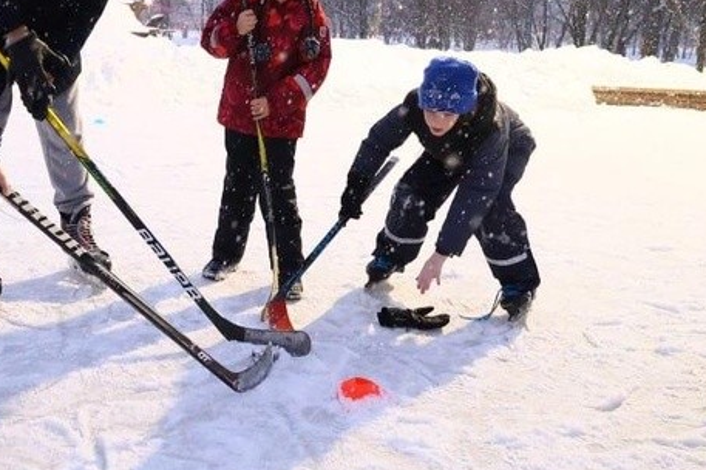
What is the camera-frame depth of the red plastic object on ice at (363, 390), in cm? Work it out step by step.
Opposite edges: (338, 393), (380, 385)
Real size across the line of sight ≈ 16.6 cm
Apparent size = √((380 − 338)² + (393 − 385)²) = 43 px
Focal length ≈ 770 px
Depth = focal length × real size ÷ apparent size = 770 × 16.6 ÷ 43 = 297.3 cm
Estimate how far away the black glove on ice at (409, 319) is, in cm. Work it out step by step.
Opposite edges: (377, 318), (450, 318)
Real size across the line of sight ≈ 34.0 cm
Apparent size = 450 − 377 = 73 px
Depth = focal length × real size ÷ apparent size = 770 × 34.0 ÷ 73 = 358.6 cm
